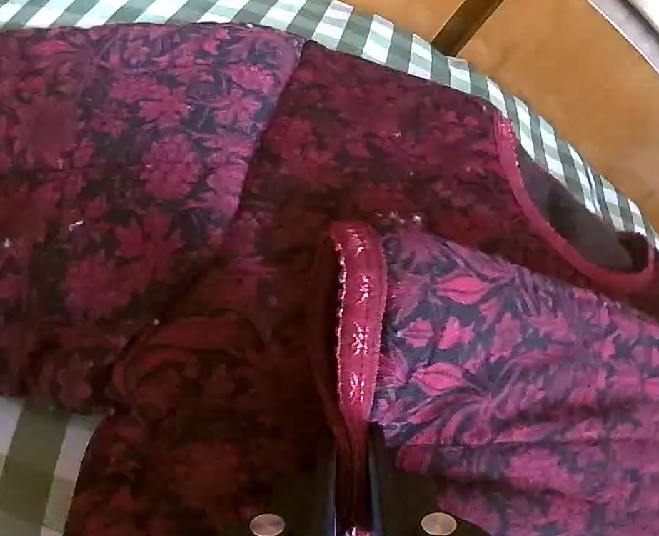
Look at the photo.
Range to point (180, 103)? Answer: About 0.149 m.
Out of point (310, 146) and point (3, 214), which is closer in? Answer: Point (3, 214), I think.
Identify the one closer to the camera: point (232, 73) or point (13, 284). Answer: Looks like point (13, 284).
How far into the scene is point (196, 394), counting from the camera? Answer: It's roughly 0.105 m from the lens.
